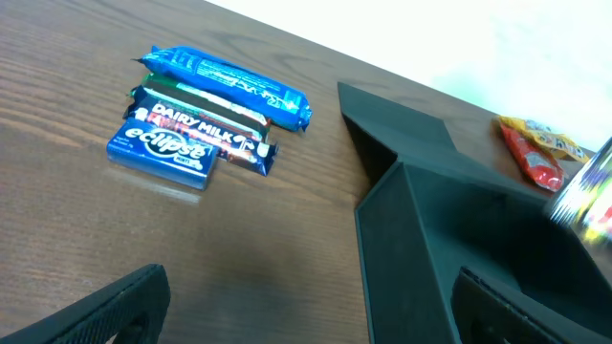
- offset fingertips→the shiny blue foil packet at [179, 62], gripper frame, all three axes
(Unit: centimetres)
- 12.8 centimeters to the left; 3.5 centimeters up; 25.3 centimeters forward
- Looking at this frame, how far are the fingertips from the blue wrapper at [151, 149] in centimetres?
- 20.2 centimeters
